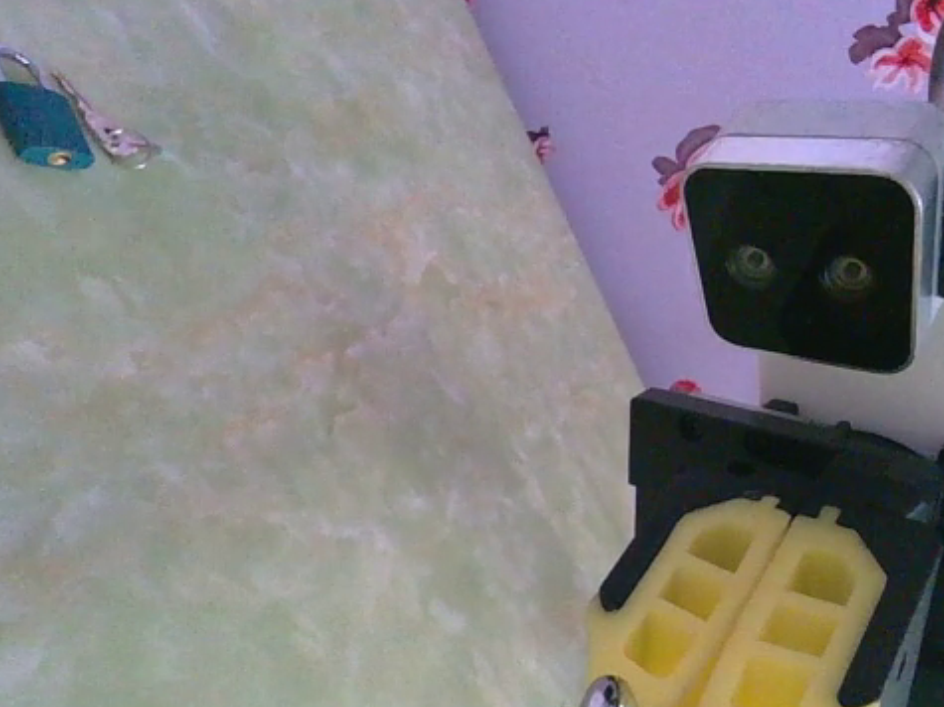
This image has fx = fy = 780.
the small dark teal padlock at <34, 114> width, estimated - 2.3 cm.
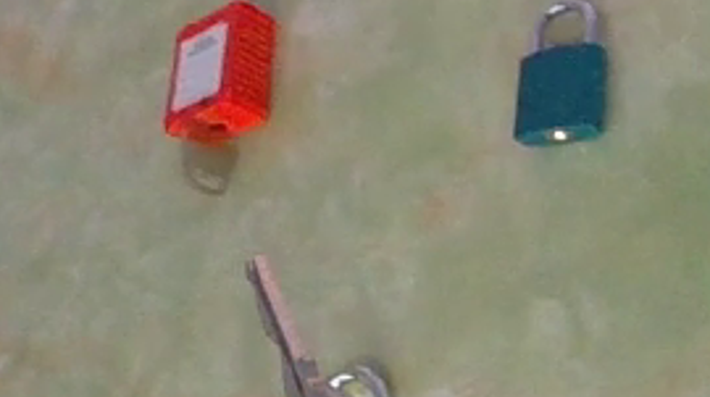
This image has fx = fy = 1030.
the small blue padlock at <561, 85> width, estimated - 2.3 cm.
